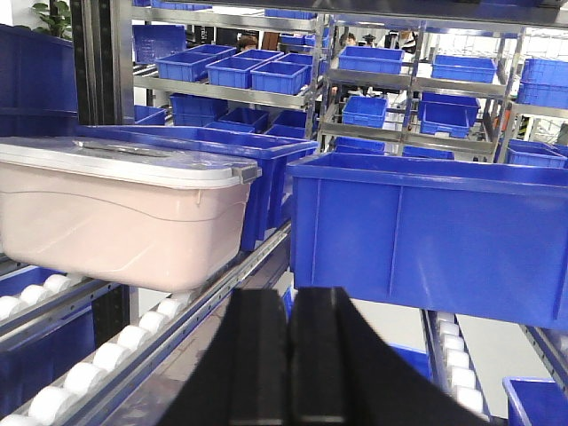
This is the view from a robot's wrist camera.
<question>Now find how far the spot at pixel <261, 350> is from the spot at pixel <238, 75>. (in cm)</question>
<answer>Looks like 263.2 cm.</answer>
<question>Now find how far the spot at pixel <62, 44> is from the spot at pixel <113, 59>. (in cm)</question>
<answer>Looks like 10.5 cm.</answer>
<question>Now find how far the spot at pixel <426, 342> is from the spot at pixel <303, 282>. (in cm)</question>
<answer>Looks like 16.6 cm.</answer>
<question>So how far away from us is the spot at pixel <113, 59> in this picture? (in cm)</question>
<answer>93.2 cm.</answer>
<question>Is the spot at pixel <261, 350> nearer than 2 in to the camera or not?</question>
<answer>No</answer>
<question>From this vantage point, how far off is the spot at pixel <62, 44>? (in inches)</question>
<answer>Looks like 36.4 in.</answer>
